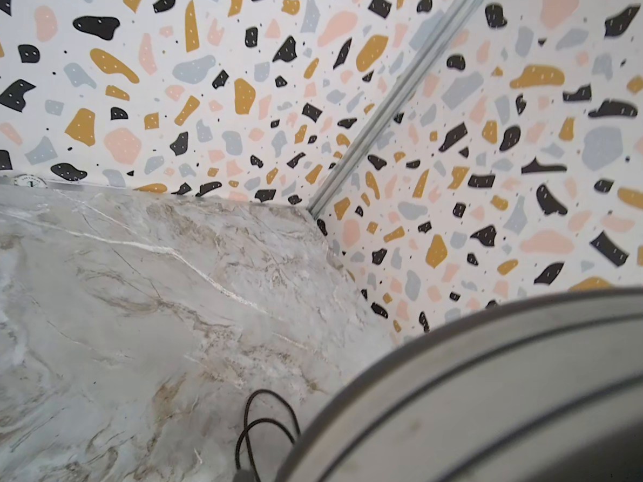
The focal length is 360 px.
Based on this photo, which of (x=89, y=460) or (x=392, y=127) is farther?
(x=392, y=127)

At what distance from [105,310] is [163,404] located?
131 mm

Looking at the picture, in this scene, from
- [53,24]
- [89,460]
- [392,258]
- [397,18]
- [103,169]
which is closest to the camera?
[89,460]

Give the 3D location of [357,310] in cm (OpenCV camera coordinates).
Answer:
(6.9, 13.8, 75.3)

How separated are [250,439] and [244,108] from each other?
1.607ft

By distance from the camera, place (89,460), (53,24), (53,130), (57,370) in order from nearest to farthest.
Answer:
(89,460)
(57,370)
(53,24)
(53,130)

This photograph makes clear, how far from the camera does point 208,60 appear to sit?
54.0 centimetres

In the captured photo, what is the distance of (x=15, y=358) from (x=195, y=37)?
1.423ft

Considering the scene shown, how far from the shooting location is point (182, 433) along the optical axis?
37.1cm

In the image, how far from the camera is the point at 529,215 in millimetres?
705

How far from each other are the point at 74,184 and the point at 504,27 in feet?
2.509

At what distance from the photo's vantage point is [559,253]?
0.678m

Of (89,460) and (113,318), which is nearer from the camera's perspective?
(89,460)

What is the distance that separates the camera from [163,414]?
0.371 metres

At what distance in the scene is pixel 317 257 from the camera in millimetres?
795

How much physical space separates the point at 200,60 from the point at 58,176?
0.878 feet

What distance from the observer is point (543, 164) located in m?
0.698

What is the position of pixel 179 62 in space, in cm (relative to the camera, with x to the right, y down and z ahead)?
(-20.3, -23.1, 51.7)

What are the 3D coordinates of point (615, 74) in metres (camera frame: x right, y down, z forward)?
(0.434, -0.227, 0.652)

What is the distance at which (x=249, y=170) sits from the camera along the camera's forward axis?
0.745 meters

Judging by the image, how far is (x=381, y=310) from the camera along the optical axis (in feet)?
2.815

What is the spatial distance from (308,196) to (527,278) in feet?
1.608

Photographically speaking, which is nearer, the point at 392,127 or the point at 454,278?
the point at 454,278
